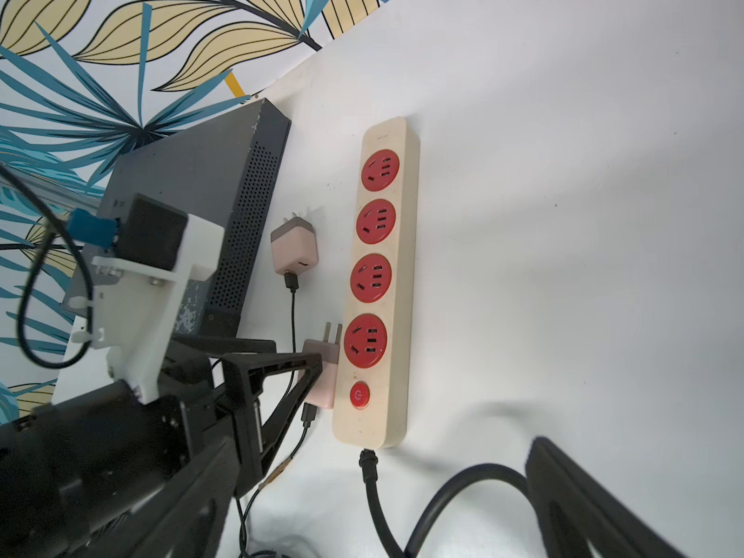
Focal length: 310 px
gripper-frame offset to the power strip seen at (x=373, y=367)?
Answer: left: 0.2 inches; down: 2.6 inches; forward: 4.3 inches
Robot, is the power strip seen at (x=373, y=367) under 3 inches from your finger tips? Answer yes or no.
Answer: no
